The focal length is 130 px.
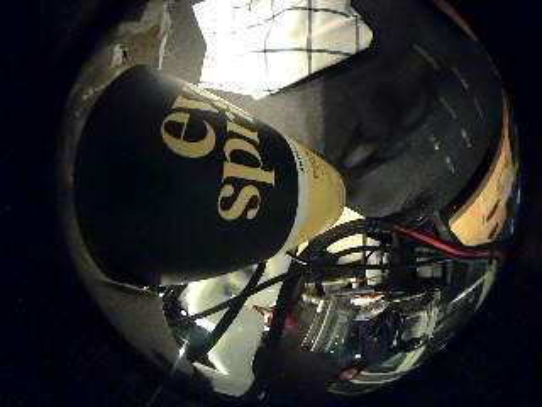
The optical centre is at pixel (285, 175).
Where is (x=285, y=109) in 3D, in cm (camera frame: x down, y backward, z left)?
(-11.2, -20.9, 0.7)

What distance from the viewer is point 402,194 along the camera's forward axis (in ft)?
0.665

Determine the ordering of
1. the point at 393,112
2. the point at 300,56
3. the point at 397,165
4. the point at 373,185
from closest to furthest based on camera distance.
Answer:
the point at 300,56, the point at 393,112, the point at 397,165, the point at 373,185

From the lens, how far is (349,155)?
210mm

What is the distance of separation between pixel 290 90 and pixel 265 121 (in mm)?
77

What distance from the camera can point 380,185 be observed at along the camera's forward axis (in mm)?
215

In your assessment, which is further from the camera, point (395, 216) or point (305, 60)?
point (395, 216)

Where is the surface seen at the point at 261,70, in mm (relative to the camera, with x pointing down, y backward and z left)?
(-147, -148, 40)

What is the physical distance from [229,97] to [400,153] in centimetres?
34.7

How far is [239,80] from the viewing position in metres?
0.174

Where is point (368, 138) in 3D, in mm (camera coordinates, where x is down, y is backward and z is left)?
(-56, -182, -128)

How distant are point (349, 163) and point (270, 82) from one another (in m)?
0.188

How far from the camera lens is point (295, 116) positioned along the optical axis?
0.687 ft

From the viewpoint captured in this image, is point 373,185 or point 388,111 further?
point 373,185

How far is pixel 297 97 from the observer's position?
190mm

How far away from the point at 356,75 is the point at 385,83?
0.045 metres

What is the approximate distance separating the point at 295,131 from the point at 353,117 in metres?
0.101

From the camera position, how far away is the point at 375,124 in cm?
16.7

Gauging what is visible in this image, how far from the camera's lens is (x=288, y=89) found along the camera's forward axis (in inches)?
7.35

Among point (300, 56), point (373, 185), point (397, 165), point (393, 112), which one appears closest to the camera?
point (300, 56)

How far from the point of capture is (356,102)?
0.161 meters

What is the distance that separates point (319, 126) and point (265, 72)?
0.395 feet
